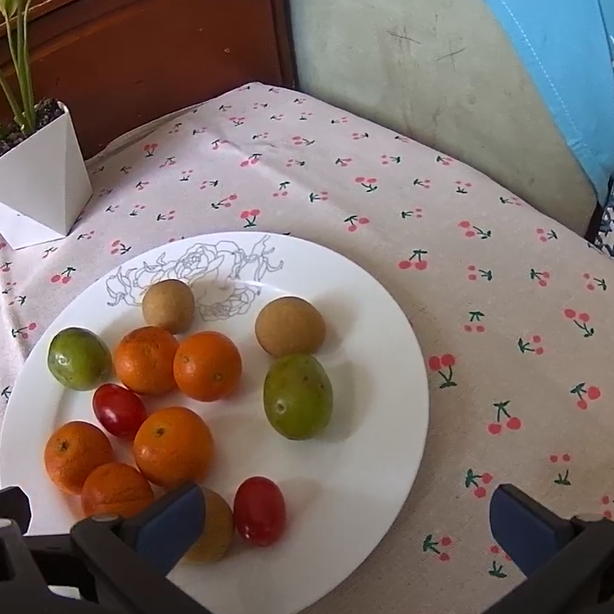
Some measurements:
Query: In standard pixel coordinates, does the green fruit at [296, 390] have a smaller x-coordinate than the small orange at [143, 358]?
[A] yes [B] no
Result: B
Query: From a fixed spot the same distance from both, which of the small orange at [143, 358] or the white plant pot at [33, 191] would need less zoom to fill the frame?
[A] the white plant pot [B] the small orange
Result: A
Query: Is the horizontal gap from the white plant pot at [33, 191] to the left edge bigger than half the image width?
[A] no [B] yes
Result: A
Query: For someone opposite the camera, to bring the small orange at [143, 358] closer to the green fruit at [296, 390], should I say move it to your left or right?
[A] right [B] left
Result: B
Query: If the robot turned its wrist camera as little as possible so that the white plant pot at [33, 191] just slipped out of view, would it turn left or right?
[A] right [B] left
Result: A
